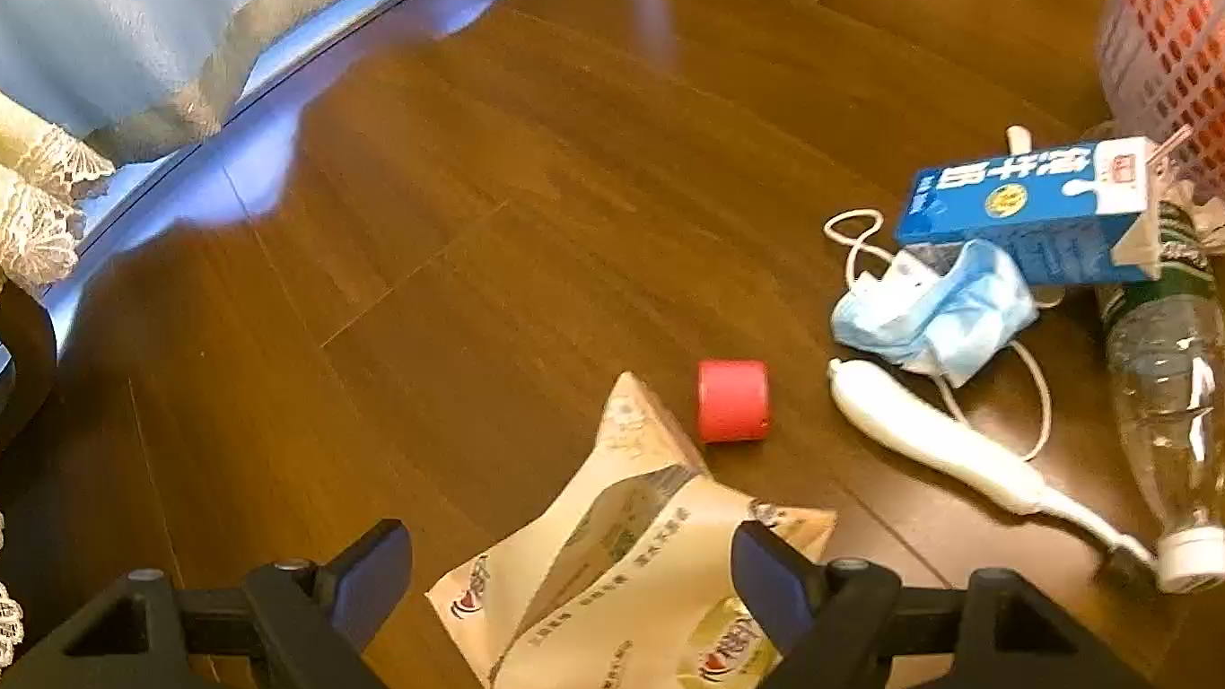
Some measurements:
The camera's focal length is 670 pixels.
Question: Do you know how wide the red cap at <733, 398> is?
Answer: 3.0 centimetres or so.

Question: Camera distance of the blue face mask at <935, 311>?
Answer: 24.1 centimetres or so.

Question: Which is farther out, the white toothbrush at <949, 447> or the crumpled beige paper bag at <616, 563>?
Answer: Looks like the white toothbrush.

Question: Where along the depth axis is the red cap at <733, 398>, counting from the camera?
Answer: About 26.0 centimetres from the camera.

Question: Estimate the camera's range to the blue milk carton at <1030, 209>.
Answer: Approximately 21.0 centimetres.

